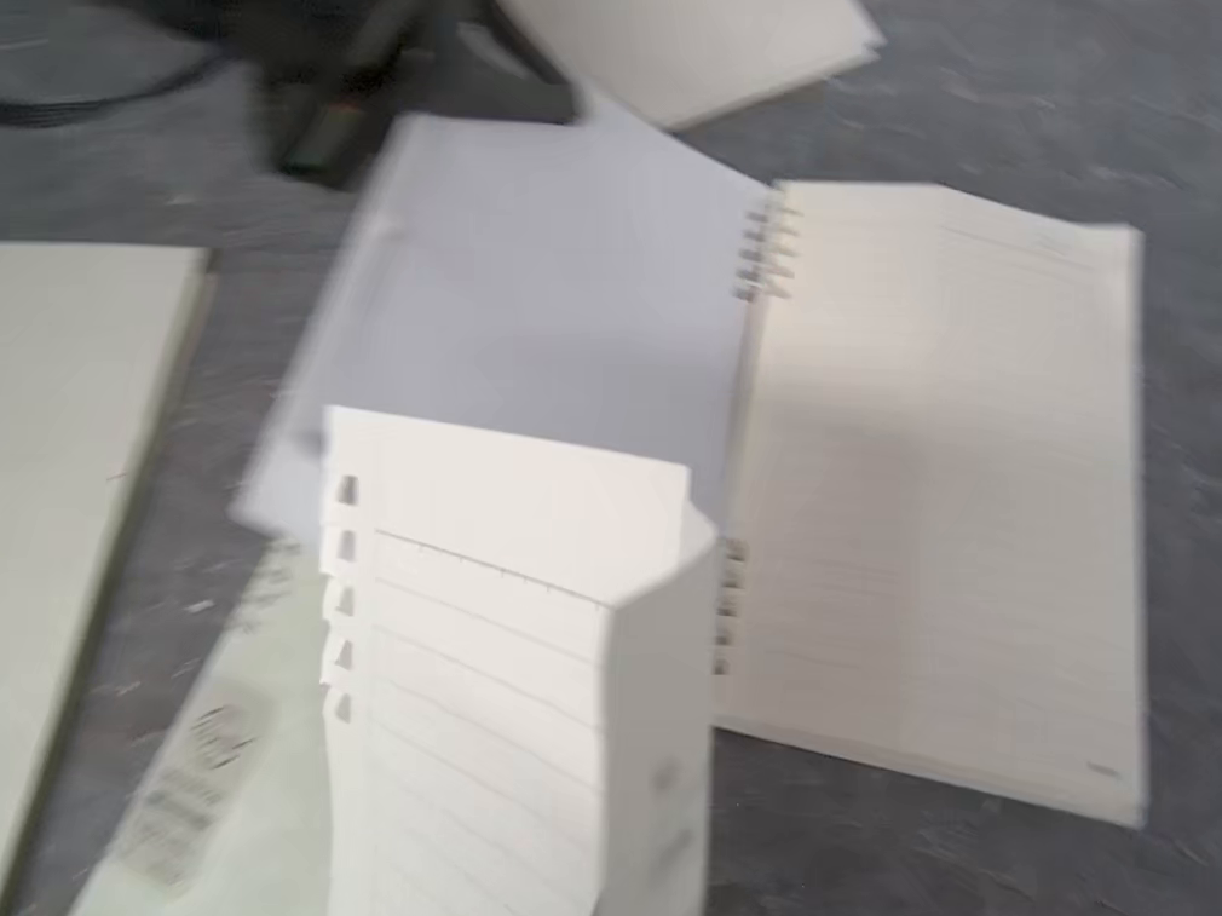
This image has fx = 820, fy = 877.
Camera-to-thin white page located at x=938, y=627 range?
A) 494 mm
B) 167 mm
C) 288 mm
C)
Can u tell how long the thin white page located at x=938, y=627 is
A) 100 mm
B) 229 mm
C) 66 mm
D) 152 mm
B)
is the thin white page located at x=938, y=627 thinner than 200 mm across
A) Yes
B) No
A)
